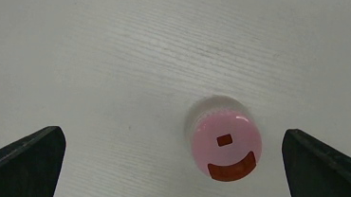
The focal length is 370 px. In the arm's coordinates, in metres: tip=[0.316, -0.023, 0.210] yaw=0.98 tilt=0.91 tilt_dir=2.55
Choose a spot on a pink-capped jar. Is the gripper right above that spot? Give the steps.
Pink-capped jar: at (223, 143)
Going straight down, the gripper lands at: (180, 118)
Gap right in the image ≈ 0.030 m
Gap up in the image ≈ -0.012 m
Image right, in the arm's axes = (cos(yaw), sin(yaw)) = (cos(0.98), sin(0.98)) = (0.557, 0.830)
Image up, in the arm's axes = (-sin(yaw), cos(yaw)) = (-0.830, 0.557)
Move = gap right × image right + gap up × image up = 0.030 × (0.557, 0.830) + (-0.012) × (-0.830, 0.557) = (0.027, 0.018) m
Goal = tip + move = (0.316, -0.023) + (0.027, 0.018) = (0.343, -0.005) m
Distance to move = √(0.027² + 0.018²) = 0.032 m
Lined up (within 0.02 m)? 0.032 ≥ 0.02, so no
